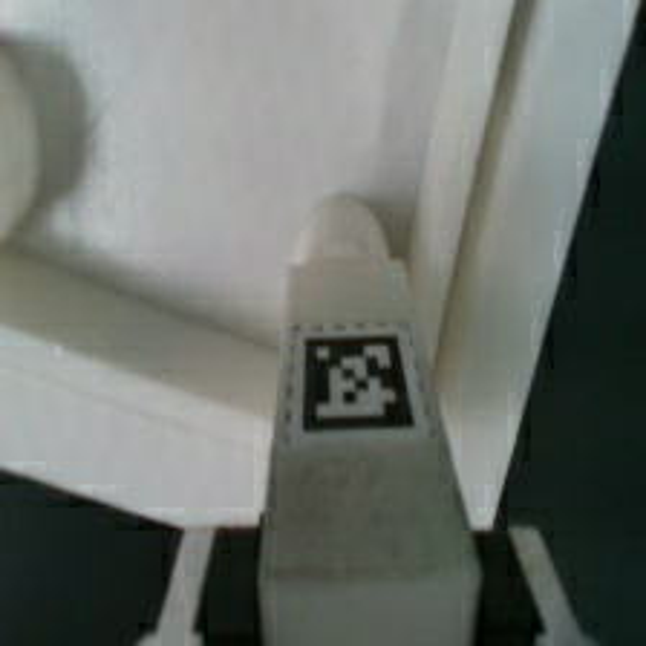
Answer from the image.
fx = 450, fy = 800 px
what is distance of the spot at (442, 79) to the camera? Around 12.8 cm.
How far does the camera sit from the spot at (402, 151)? That's 13.3 cm.
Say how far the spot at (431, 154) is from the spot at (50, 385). Roughly 11.3 cm.
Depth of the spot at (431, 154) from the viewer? Approximately 13.1 cm.
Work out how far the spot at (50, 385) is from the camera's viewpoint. The spot at (50, 385) sits about 12.6 cm away.
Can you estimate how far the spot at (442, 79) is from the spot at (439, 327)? About 4.0 cm, straight-line.
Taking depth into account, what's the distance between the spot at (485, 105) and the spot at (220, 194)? Just about 7.6 cm.
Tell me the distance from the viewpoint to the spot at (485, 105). Around 10.6 cm.
